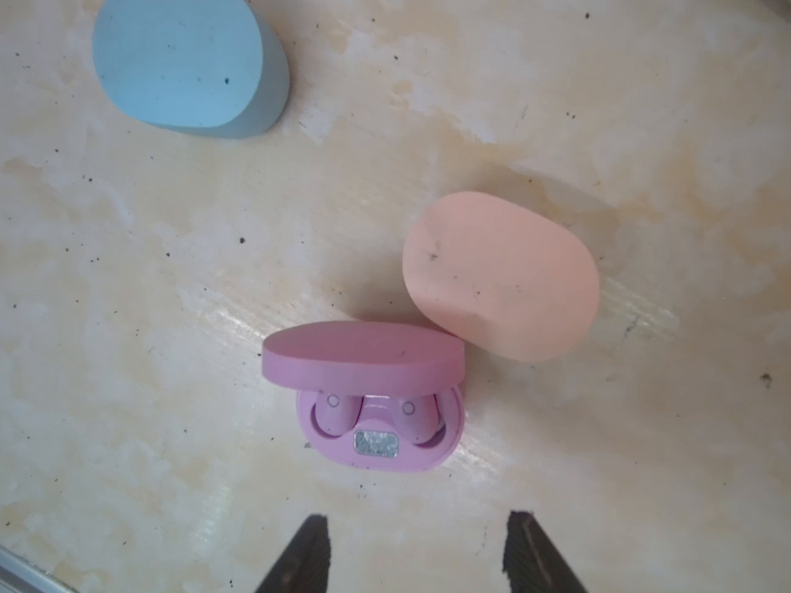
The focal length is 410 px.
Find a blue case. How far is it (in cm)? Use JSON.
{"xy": [189, 57], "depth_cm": 12.7}
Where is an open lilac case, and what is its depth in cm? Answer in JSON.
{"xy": [396, 463], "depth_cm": 14.3}
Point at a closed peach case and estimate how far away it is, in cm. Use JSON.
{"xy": [500, 277], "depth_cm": 12.0}
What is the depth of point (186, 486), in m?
0.179
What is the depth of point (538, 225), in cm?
11.8
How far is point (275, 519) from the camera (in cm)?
17.4
